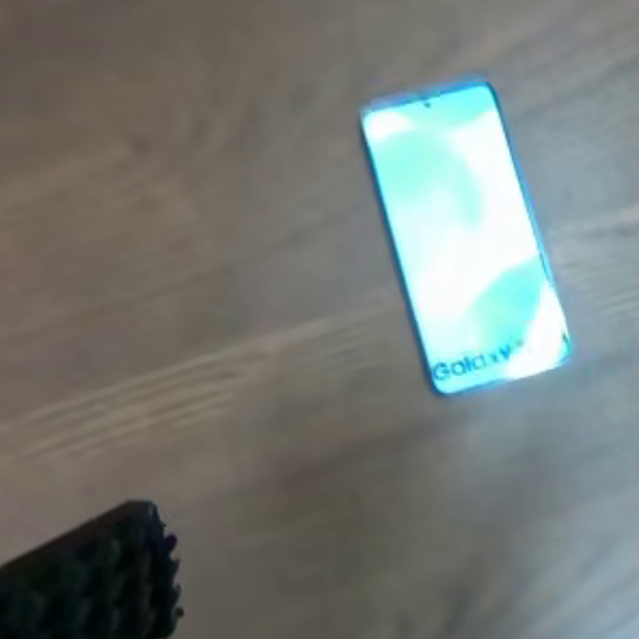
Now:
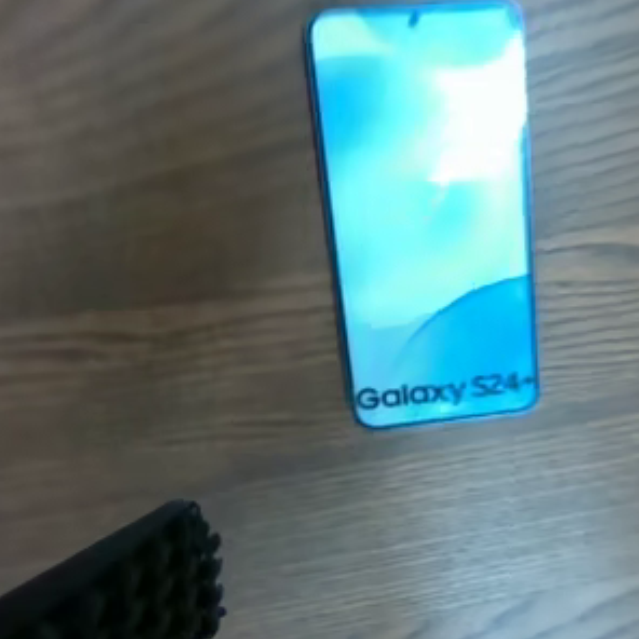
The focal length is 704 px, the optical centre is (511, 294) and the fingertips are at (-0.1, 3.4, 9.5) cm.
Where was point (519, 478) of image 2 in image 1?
[573, 427]
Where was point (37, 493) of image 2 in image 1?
[207, 489]
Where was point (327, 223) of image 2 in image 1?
[391, 249]
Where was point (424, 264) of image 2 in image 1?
[463, 262]
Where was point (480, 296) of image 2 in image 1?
[507, 277]
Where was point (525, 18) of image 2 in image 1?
[499, 87]
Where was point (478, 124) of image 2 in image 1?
[482, 159]
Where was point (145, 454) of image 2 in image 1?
[283, 445]
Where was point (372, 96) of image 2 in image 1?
[409, 156]
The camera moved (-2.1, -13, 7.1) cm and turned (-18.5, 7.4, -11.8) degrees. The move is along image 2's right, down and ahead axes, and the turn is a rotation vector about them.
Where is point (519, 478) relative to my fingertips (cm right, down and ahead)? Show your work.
Same point in image 1: (573, 427)
Lens distortion: small
Corrected for the turn = (573, 427) rotated by (18.5, -7.4, 11.8) degrees = (477, 199)
Parallax in y = 199 - 478 = -279 px
Pixels from centre = 199 - 294 = -95 px
Depth = (focal length * move down - pixels from centre * move ahead) / parallax = (704 * (-13) - (-95) * 7.1) / (-279) = (-9152 - (-674.5)) / (-279) = -8477.5 / (-279) = 30.4 cm
Right of the camera = (x - centre x) * depth / focal length = (519 - 511) * 30.4 / 704 = 0.3 cm
Down from the camera = (y - centre y) * depth / focal length = (478 - 294) * 30.4 / 704 = 7.9 cm
Offset = (right, down, depth) - fingertips = (0.3, 7.9, 30.4) - (-0.1, 3.4, 9.5) = (0.4, 4.5, 20.9) cm
Would closing now pinch that exact spot? no
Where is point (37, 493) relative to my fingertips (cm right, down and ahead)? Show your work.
Same point in image 1: (207, 489)
Lens distortion: small
Corrected for the turn = (207, 489) rotated by (18.5, -7.4, 11.8) degrees = (89, 185)
Parallax in y = 185 - 493 = -308 px
Pixels from centre = 185 - 294 = -109 px
Depth = (focal length * move down - pixels from centre * move ahead) / parallax = (704 * (-13) - (-109) * 7.1) / (-308) = (-9152 - (-773.9)) / (-308) = -8378.1 / (-308) = 27.2 cm
Right of the camera ~ -18.6 cm
Down from the camera ~ 7.8 cm
Offset = (right, down, depth) - fingertips = (-18.6, 7.8, 27.2) - (-0.1, 3.4, 9.5) = (-18.5, 4.4, 17.7) cm
Would closing now pinch that exact spot? no
